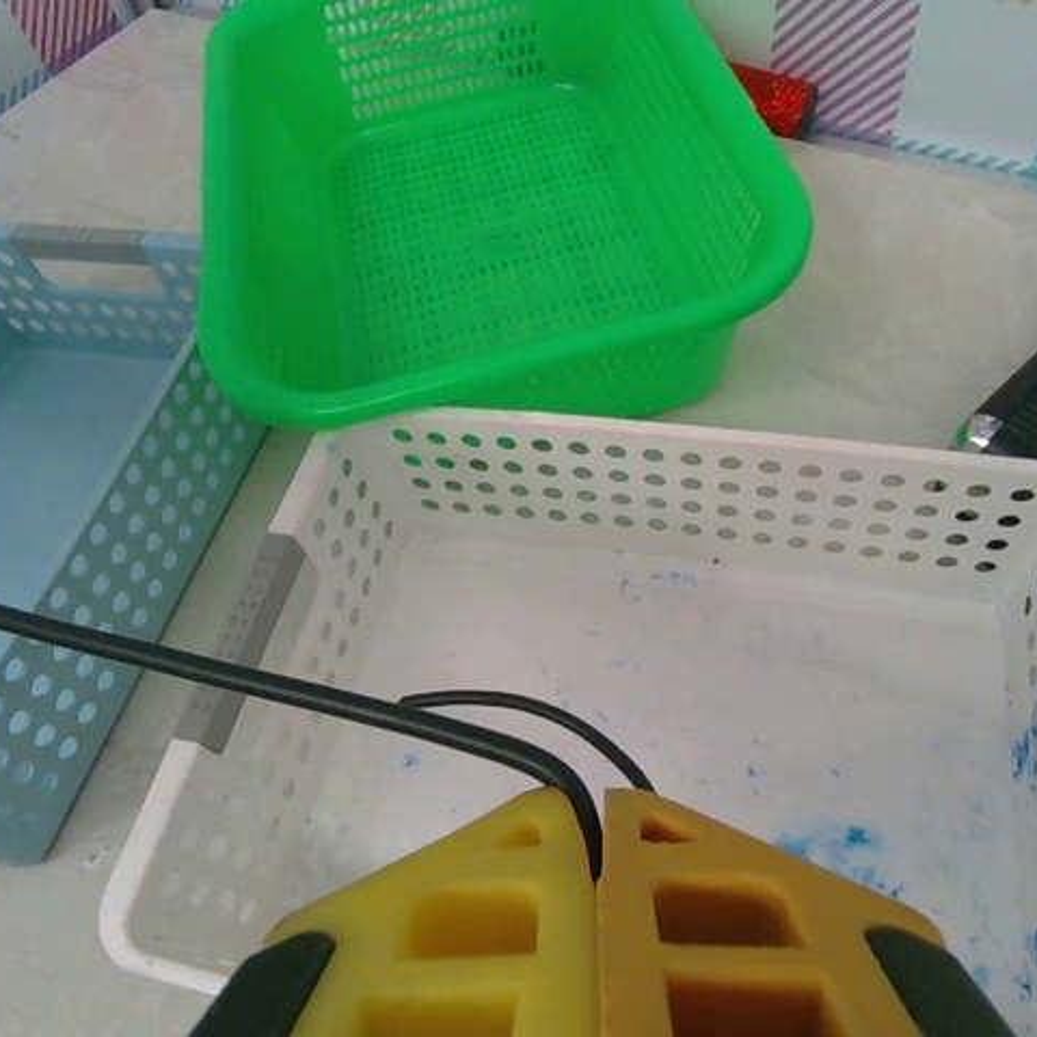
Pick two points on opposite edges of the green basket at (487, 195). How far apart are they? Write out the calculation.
Real span ≈ 28.2 cm
Edge pixels: (201, 213), (811, 213)
Span in the image = 811 − 201 = 610 px
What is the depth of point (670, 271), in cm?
47.9
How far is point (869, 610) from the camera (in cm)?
35.8
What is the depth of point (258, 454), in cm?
44.4
